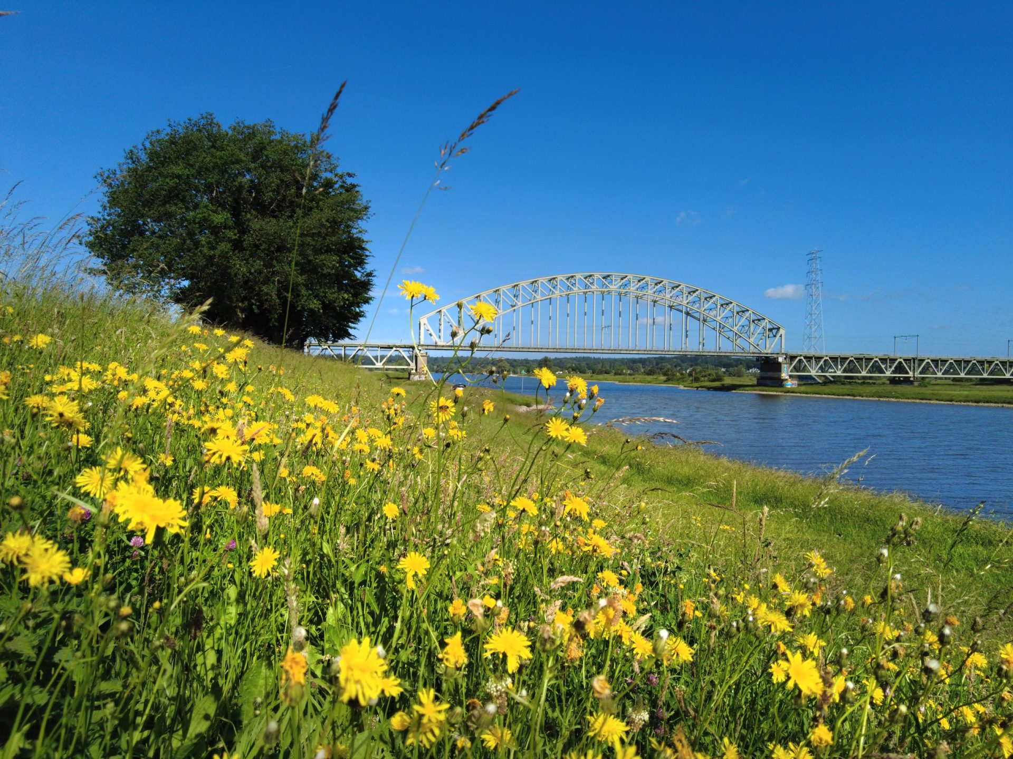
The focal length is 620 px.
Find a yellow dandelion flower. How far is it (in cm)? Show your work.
Position in the image: (363, 673)
Edge pixels: (355, 641), (369, 702)
Apparent size = √((369 - 355)² + (702 - 641)²) = 63 px
Actual size ≈ 3.5 cm
Distance from the camera = focal length · actual size / apparent size = 620 · 3.5 / 63 = 34.4 cm
